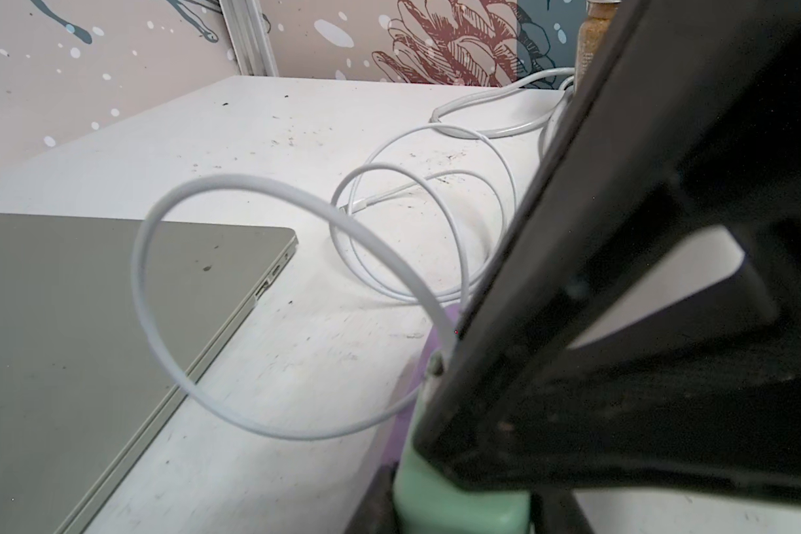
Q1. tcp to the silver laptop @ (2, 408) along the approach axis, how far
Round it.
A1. Around 7cm.

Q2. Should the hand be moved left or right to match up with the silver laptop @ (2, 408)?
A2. Left.

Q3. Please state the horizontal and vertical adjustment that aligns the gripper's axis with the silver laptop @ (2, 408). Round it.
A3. Left: 19cm and down: 5cm.

